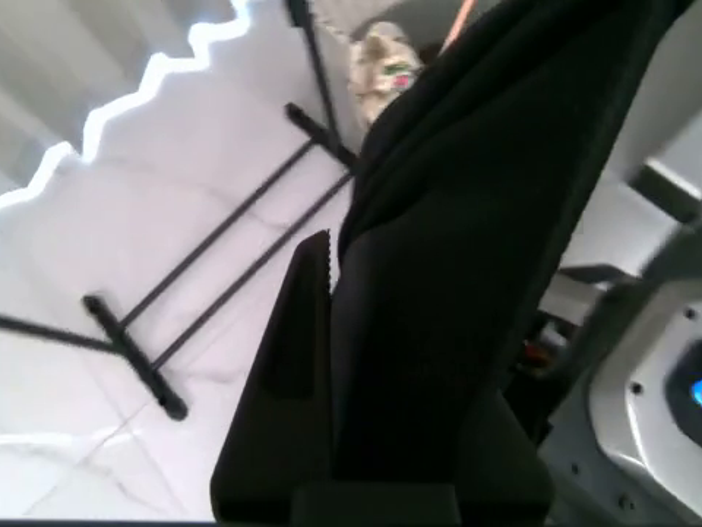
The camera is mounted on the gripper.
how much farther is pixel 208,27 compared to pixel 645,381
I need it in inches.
The gap is 41.0 inches.
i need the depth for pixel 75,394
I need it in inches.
The camera is 42.3 inches from pixel 75,394.
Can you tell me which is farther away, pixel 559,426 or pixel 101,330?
Pixel 101,330 is more distant.
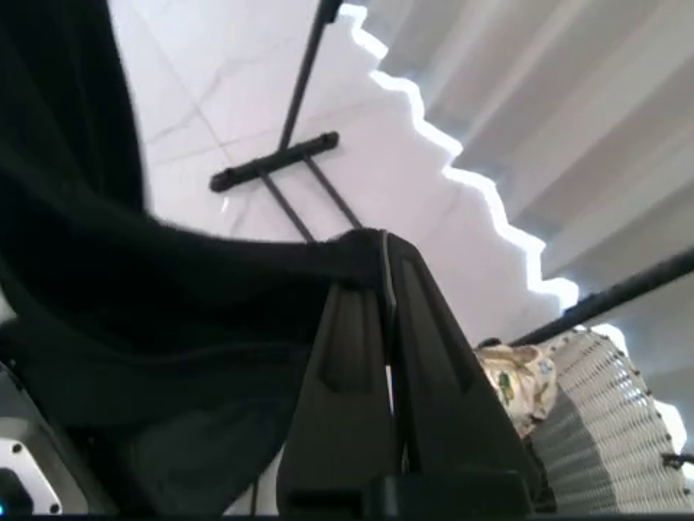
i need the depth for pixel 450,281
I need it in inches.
The camera is 50.0 inches from pixel 450,281.
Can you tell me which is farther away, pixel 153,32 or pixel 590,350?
Pixel 153,32 is more distant.
